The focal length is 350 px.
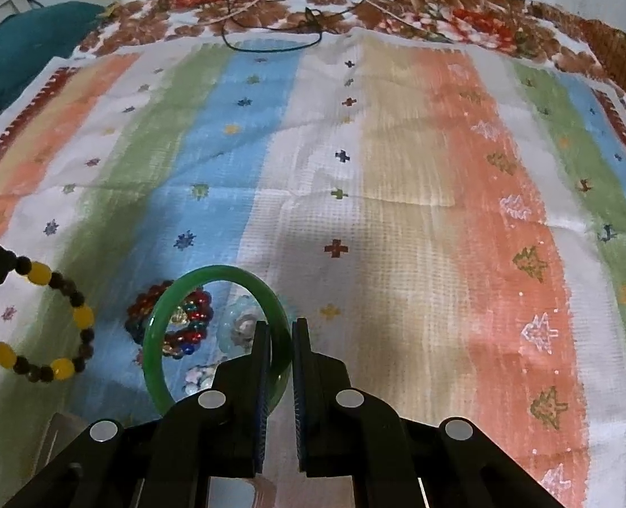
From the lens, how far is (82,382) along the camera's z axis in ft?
0.758

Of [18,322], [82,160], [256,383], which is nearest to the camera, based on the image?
[256,383]

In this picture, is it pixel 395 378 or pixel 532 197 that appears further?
pixel 532 197

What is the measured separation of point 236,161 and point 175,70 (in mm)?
298

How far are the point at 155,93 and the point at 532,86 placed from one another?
0.638m

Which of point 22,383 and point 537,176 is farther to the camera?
point 537,176

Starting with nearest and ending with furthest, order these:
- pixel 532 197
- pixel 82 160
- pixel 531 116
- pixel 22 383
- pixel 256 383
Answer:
1. pixel 256 383
2. pixel 22 383
3. pixel 532 197
4. pixel 82 160
5. pixel 531 116

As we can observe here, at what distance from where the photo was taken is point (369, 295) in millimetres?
276

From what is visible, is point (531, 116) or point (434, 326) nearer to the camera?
point (434, 326)

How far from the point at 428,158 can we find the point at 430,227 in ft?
0.328

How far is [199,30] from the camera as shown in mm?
605

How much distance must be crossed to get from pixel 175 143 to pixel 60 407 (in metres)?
0.326

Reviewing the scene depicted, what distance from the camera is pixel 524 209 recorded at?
1.062 ft

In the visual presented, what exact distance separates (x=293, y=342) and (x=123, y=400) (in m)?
0.202

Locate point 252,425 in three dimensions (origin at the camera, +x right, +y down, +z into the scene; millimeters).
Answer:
(-13, 39, 72)

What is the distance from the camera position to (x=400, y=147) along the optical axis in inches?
14.71

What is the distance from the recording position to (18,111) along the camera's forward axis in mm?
507

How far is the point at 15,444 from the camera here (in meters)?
0.184

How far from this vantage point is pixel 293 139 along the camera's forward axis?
0.381 metres

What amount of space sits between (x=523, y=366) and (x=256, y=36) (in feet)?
2.193

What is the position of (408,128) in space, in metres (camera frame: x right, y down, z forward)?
(0.118, -0.151, 0.395)

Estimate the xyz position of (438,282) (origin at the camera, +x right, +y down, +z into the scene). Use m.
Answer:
(0.106, 0.024, 0.281)

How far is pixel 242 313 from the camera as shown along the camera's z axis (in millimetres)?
271
